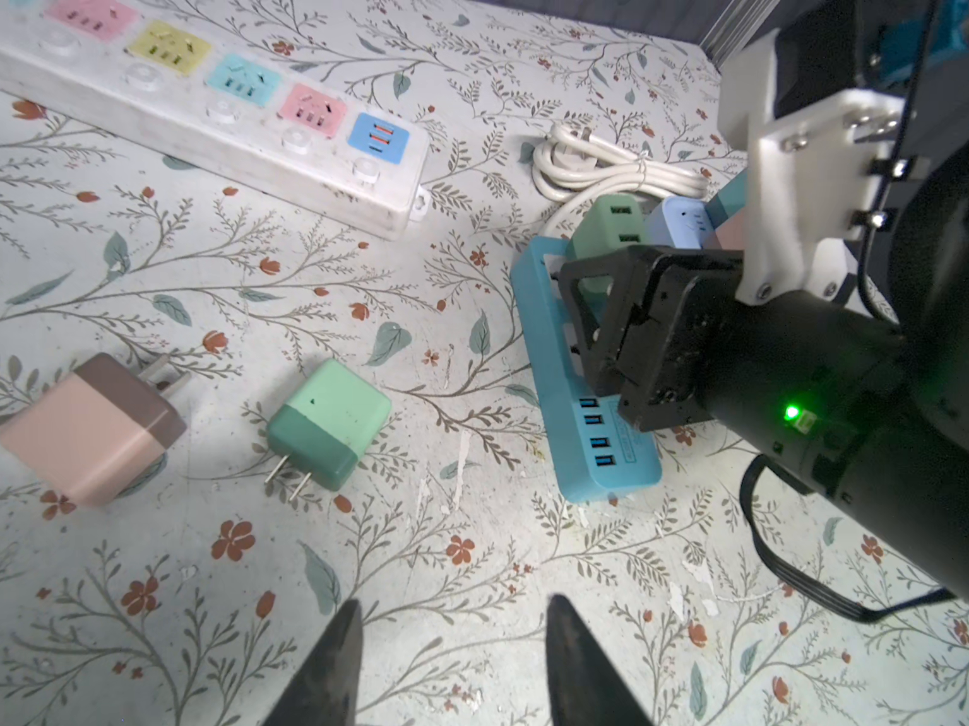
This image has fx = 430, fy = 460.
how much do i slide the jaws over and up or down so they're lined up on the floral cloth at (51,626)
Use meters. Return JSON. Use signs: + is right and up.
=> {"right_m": -0.15, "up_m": -0.06}
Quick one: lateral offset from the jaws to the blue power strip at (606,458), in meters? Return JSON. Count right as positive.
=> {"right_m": 0.09}
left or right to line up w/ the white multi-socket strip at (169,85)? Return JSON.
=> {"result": "left"}
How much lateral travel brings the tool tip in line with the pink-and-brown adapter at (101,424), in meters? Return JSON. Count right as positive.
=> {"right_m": -0.14}
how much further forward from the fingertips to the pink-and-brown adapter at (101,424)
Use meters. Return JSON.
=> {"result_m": 0.08}
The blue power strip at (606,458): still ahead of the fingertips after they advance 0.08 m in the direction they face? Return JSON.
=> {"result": true}
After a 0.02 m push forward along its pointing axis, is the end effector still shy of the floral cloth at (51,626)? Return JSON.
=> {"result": true}
